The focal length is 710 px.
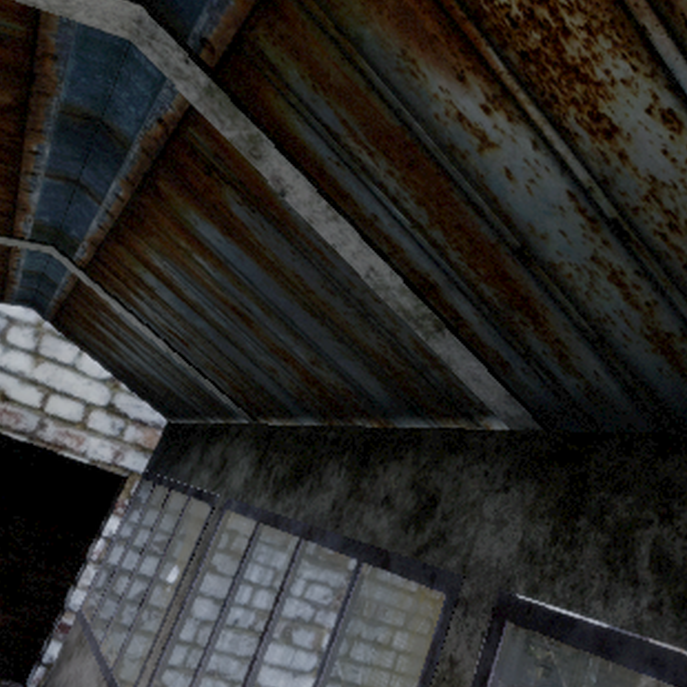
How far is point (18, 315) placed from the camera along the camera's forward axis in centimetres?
778

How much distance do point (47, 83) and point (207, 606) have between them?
685 cm

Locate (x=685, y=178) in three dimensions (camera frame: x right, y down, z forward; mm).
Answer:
(655, -314, 1266)

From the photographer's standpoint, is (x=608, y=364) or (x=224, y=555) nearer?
(x=608, y=364)

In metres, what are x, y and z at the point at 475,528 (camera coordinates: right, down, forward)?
(0.50, 0.68, 2.55)

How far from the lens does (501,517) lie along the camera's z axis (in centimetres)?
244

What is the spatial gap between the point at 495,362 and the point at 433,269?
0.42 m

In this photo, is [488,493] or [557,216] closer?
[557,216]

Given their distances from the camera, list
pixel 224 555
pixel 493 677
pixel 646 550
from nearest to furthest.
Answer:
1. pixel 646 550
2. pixel 493 677
3. pixel 224 555

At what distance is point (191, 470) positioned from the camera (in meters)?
6.38

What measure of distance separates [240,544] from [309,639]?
1.48 metres

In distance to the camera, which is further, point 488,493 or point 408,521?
point 408,521

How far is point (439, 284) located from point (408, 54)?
81 cm

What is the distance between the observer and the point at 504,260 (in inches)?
72.8

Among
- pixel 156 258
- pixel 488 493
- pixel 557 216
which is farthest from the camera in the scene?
pixel 156 258

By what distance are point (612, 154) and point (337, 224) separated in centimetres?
105

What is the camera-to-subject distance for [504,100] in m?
1.42

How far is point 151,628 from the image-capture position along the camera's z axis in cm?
801

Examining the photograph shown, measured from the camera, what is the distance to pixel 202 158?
2537mm

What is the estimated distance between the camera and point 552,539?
2.17 metres

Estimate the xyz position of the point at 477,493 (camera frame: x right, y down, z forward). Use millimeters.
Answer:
(519, 564, 2629)

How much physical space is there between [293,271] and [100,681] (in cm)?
453

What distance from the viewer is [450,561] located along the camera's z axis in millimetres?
2590
